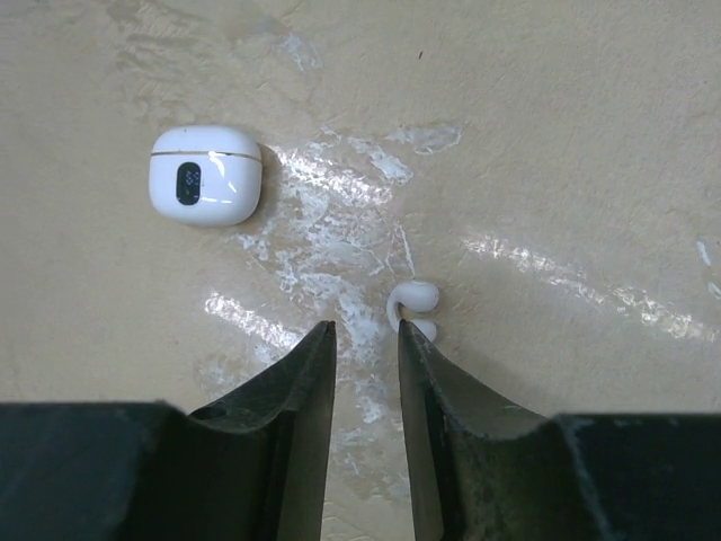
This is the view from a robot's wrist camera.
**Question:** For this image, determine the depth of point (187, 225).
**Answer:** Roughly 0.220 meters.

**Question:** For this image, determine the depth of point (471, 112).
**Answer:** Roughly 0.189 meters.

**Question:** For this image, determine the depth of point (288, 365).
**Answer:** Roughly 0.101 meters.

